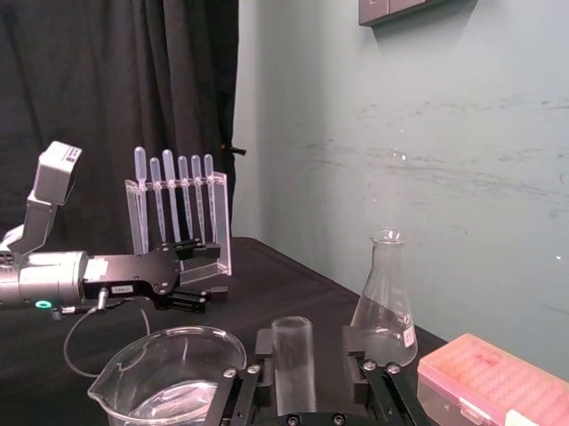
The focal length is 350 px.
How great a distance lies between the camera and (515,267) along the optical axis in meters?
0.638

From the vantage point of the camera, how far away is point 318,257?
3.871 ft

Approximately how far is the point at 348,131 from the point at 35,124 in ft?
3.087

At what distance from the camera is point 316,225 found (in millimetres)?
1154

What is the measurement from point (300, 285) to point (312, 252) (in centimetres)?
57.1

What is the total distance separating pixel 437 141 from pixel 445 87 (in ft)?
0.352

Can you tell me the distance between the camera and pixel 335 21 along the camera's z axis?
928mm

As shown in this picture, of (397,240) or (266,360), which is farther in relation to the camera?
(397,240)

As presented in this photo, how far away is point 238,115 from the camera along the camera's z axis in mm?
1517

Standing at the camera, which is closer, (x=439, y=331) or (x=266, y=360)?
(x=266, y=360)

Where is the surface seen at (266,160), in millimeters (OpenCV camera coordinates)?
(-84, -229, 1373)

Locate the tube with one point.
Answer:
(292, 364)

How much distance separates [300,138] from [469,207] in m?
0.615

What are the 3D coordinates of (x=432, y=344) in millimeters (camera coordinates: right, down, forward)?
(190, 166, 457)

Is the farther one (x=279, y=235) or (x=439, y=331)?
(x=279, y=235)

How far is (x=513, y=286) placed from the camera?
2.120ft

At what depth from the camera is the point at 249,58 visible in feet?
4.451

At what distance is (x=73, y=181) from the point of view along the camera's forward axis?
0.316 metres
